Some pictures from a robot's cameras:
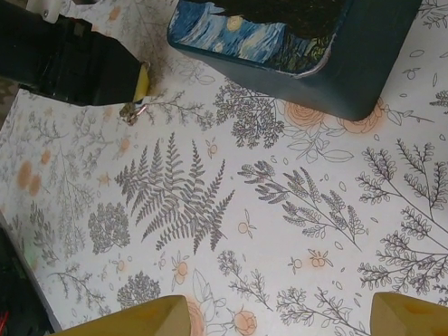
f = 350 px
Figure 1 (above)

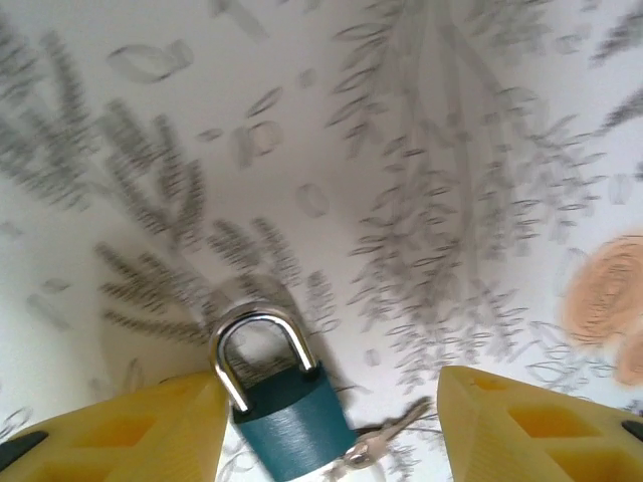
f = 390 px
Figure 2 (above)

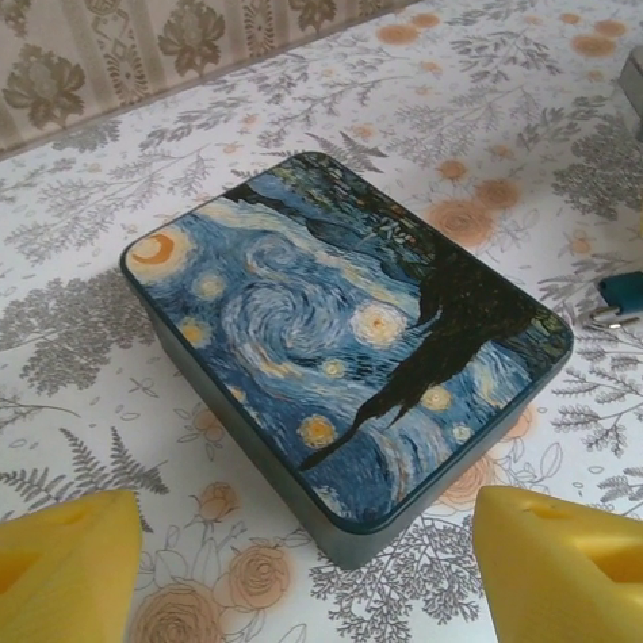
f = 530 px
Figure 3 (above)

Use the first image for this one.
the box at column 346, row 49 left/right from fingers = 3.3 centimeters to the right.
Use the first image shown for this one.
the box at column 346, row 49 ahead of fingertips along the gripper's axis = 11.2 centimeters.
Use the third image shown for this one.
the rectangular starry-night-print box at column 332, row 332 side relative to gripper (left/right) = Right.
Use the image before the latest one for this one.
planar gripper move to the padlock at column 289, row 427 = 0.9 centimeters to the left and 0.8 centimeters down.
